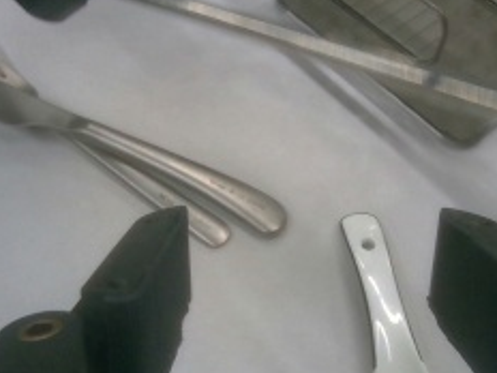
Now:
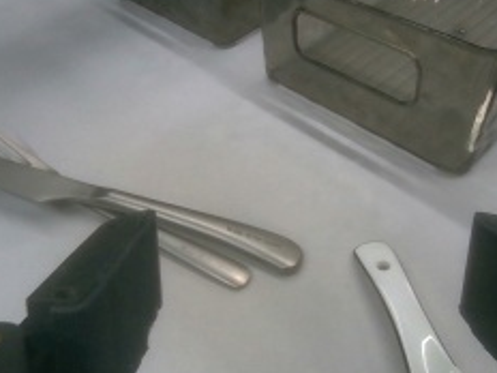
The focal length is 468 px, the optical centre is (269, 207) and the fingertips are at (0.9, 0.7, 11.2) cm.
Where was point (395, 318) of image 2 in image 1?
[370, 303]
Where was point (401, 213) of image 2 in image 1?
[398, 183]
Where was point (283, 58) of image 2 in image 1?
out of view
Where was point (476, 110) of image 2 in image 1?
out of view
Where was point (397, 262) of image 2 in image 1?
[382, 241]
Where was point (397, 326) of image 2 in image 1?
[370, 313]
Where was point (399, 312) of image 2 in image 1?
[375, 298]
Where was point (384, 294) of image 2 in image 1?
[363, 276]
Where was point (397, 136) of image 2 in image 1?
[408, 94]
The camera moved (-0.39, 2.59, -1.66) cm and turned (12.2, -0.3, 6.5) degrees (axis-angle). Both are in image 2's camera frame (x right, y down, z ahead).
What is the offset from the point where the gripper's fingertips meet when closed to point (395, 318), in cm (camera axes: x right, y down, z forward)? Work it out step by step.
Match in image 1: (370, 303)
Lens distortion: small
Corrected for the turn = (370, 303) rotated by (-12.2, 0.3, -6.5) degrees = (396, 400)
Parallax in y = 400 - 318 = 82 px
Pixels from centre = 400 - 207 = 193 px
Depth = (focal length * move down - pixels from centre * move ahead) / parallax = (468 * 2.59 - 193 * (-1.66)) / 82 = (1212.12 - (-320.38)) / 82 = 1532.5 / 82 = 18.7 cm
Right of the camera = (x - centre x) * depth / focal length = (395 - 269) * 18.7 / 468 = 5.0 cm
Down from the camera = (y - centre y) * depth / focal length = (318 - 207) * 18.7 / 468 = 4.4 cm
Offset = (right, down, depth) - fingertips = (5.0, 4.4, 18.7) - (0.9, 0.7, 11.2) = (4.1, 3.7, 7.5) cm
Between the fingers? no
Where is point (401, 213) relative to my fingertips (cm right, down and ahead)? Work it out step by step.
Match in image 1: (398, 183)
Lens distortion: small
Corrected for the turn = (398, 183) rotated by (-12.2, 0.3, -6.5) degrees = (404, 268)
Parallax in y = 268 - 213 = 55 px
Pixels from centre = 268 - 207 = 61 px
Depth = (focal length * move down - pixels from centre * move ahead) / parallax = (468 * 2.59 - 61 * (-1.66)) / 55 = (1212.12 - (-101.26)) / 55 = 1313.38 / 55 = 23.9 cm
Right of the camera = (x - centre x) * depth / focal length = (401 - 269) * 23.9 / 468 = 6.7 cm
Down from the camera = (y - centre y) * depth / focal length = (213 - 207) * 23.9 / 468 = 0.3 cm
Offset = (right, down, depth) - fingertips = (6.7, 0.3, 23.9) - (0.9, 0.7, 11.2) = (5.8, -0.4, 12.7) cm
Between the fingers? no
